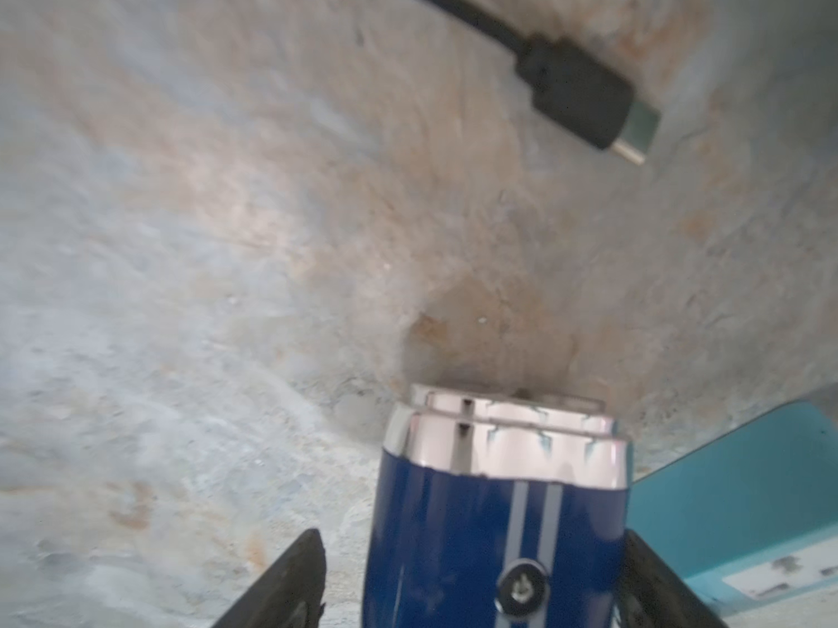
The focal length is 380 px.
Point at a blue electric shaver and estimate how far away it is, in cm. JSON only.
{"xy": [497, 498], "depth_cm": 6.9}
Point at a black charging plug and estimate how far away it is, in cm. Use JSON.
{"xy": [579, 93], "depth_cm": 5.6}
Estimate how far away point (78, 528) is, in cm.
12.4
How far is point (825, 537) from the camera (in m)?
0.10
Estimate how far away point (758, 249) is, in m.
0.08
